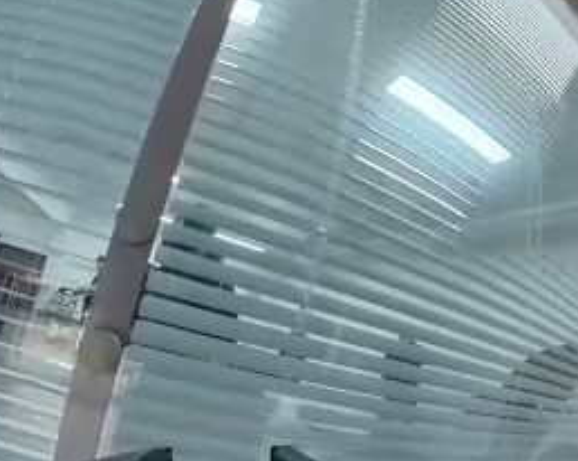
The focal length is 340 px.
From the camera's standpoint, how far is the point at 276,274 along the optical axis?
0.283 meters

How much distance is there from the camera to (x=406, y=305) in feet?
1.132

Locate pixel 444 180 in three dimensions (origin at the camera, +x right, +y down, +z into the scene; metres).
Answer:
(0.187, -0.063, 0.408)

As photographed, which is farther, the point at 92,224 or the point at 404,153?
the point at 404,153

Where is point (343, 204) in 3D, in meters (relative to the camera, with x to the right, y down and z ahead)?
(0.052, -0.025, 0.329)

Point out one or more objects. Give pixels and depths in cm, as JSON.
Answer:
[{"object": "post", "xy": [175, 144], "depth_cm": 24.7}]

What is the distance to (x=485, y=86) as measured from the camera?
1.617 ft

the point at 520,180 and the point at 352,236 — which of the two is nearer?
the point at 352,236

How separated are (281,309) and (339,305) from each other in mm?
58

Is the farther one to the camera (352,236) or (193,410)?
(352,236)

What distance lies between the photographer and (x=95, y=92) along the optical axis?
245 millimetres

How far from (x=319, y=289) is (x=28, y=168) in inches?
10.27

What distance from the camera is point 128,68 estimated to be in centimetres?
26.1

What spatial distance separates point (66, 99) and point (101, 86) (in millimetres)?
32

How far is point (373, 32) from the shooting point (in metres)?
0.396

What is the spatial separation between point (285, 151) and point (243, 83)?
0.073 metres

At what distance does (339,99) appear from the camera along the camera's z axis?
351mm

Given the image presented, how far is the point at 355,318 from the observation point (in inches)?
12.32
